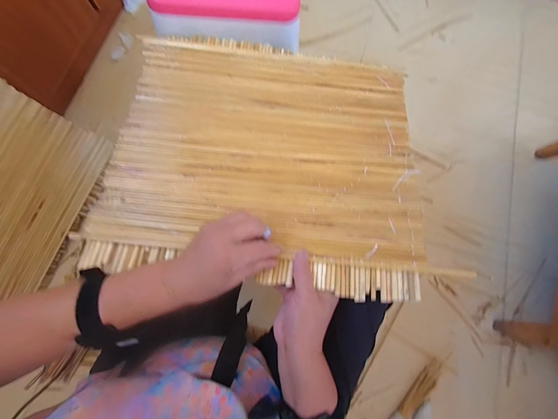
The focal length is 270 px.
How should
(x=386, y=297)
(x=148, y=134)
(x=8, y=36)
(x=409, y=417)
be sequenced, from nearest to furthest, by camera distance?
(x=386, y=297), (x=148, y=134), (x=8, y=36), (x=409, y=417)

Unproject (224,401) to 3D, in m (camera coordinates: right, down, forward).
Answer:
(-0.061, 0.216, 0.318)

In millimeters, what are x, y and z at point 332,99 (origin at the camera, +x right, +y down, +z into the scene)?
(88, -182, 439)

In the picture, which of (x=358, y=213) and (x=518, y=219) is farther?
(x=518, y=219)

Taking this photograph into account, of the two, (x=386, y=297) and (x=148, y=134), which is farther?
(x=148, y=134)

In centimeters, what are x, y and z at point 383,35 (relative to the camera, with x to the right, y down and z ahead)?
(38.8, -64.9, 98.2)

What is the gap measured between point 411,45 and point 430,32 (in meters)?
0.071

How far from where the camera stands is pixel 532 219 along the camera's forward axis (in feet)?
2.866

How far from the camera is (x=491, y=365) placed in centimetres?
80.4

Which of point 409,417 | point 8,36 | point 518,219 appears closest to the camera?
point 8,36

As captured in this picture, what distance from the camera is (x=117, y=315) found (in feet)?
0.949

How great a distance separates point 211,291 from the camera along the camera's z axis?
307 millimetres

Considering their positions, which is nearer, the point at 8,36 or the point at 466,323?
the point at 8,36

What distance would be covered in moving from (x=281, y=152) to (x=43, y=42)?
750 millimetres

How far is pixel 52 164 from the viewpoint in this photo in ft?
2.175

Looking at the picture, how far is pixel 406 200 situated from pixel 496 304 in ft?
2.420

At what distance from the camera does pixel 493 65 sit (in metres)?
0.987

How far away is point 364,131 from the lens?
16.26 inches

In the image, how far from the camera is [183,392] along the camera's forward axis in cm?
31.0

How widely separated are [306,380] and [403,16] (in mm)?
1241

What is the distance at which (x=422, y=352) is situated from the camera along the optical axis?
0.773 m

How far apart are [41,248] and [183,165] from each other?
55.4 cm

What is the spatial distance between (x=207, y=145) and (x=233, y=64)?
16.2cm
